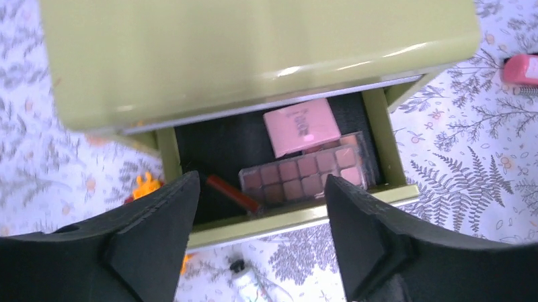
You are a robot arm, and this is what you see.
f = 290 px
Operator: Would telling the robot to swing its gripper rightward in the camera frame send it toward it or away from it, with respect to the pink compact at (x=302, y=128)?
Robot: toward it
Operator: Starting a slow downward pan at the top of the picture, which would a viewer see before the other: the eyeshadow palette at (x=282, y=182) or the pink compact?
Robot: the pink compact
